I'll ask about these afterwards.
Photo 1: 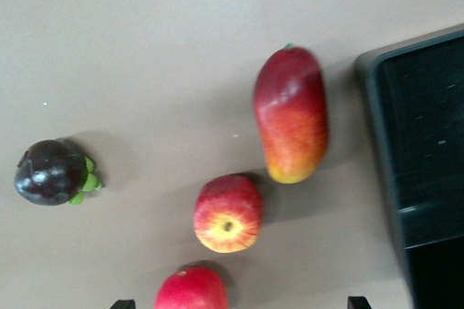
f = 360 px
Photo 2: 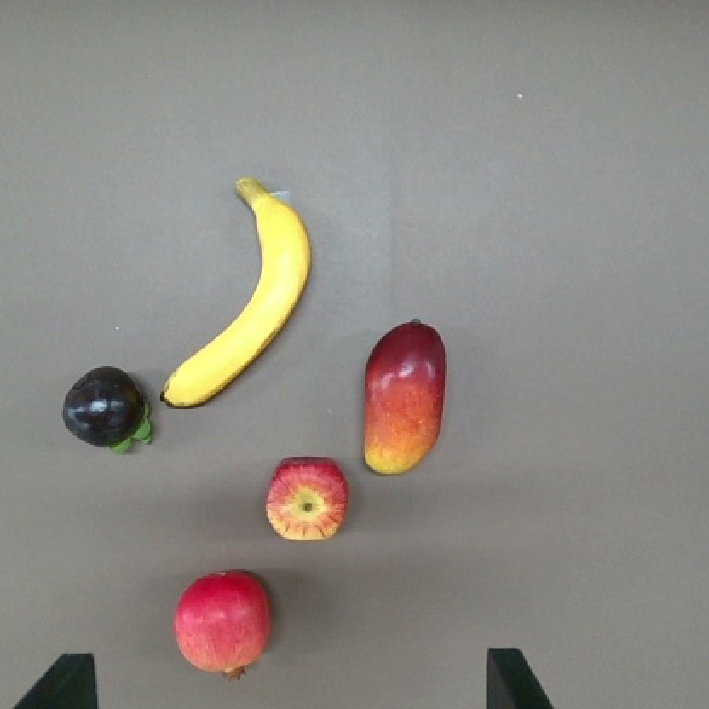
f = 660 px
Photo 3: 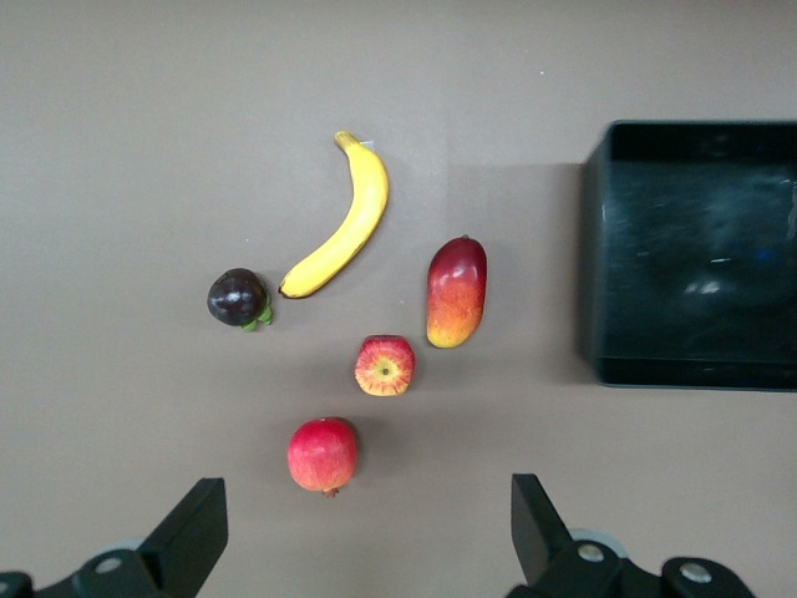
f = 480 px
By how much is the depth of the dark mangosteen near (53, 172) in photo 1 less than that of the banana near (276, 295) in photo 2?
7 inches
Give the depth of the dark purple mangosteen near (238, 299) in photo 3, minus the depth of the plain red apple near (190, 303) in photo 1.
5 inches
